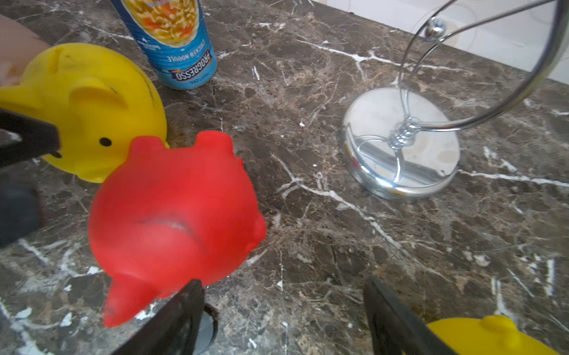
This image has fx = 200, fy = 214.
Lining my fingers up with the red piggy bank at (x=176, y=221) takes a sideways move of 6.5 cm left.
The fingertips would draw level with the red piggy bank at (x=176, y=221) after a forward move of 3.3 cm.
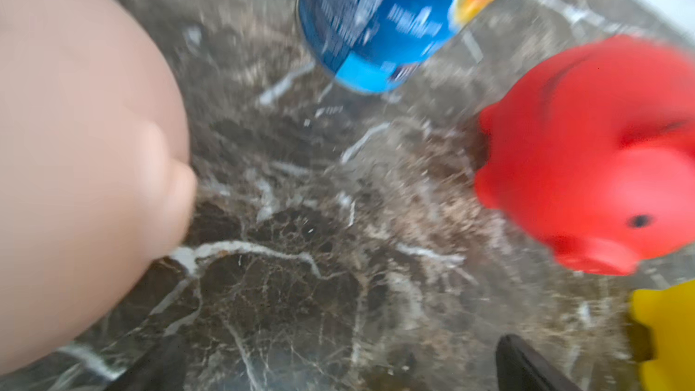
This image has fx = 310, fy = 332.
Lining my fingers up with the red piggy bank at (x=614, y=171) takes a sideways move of 12.0 cm right.
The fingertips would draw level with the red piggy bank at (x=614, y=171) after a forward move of 6.0 cm.
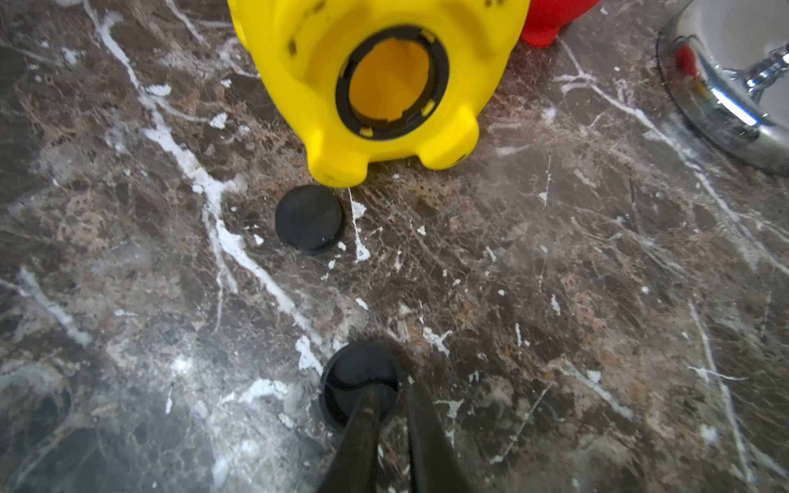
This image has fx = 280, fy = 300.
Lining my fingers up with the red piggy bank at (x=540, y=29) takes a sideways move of 10.0 cm right.
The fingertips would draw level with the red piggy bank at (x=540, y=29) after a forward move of 16.9 cm.
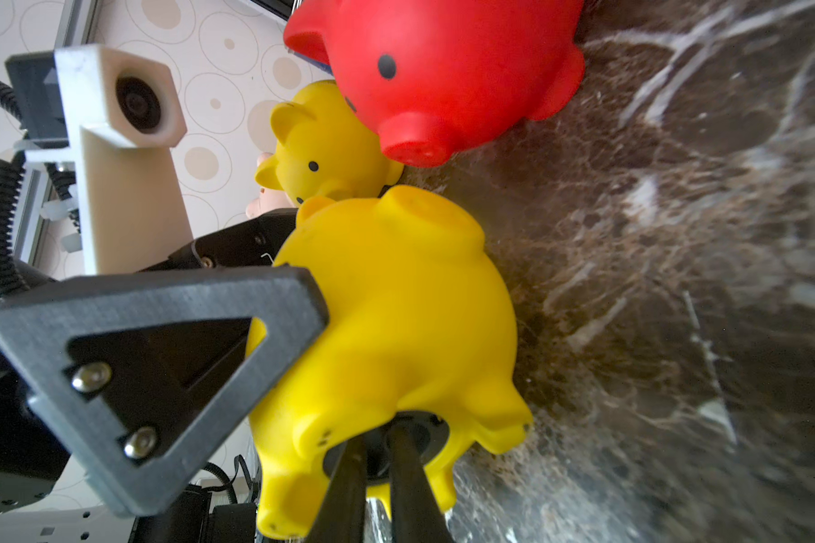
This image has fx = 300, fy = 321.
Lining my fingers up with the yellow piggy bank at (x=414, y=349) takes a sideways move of 1.0 cm right.
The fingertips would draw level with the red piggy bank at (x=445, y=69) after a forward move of 5.8 cm.
